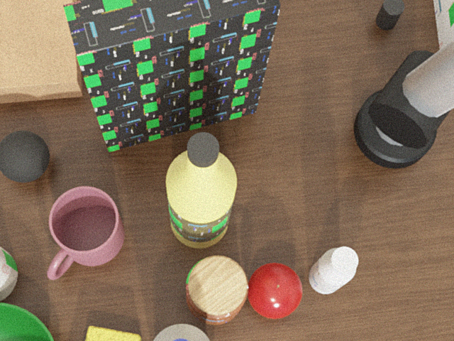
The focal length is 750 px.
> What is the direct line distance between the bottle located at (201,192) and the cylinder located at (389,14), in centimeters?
43.7cm
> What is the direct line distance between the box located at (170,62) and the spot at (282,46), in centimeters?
30.5cm
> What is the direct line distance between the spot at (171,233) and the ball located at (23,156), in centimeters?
21.0cm
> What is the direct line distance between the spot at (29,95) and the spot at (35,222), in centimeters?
17.0cm
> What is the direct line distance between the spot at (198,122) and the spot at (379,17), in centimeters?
30.1cm
